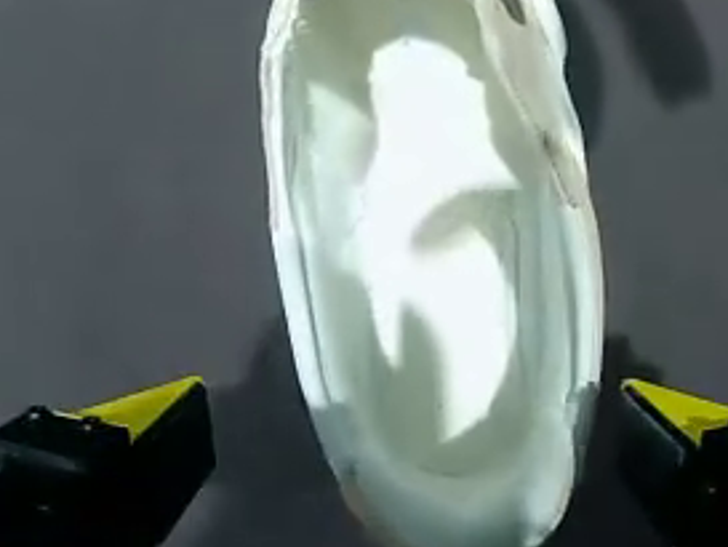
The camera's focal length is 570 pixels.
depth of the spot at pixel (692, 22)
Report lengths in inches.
8.2 in
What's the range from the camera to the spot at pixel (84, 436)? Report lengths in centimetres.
7.2 cm
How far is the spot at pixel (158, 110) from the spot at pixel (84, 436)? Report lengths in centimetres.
20.0 cm
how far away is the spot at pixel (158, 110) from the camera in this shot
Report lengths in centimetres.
24.0 cm
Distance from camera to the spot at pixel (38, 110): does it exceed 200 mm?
yep
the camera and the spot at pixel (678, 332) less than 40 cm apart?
yep
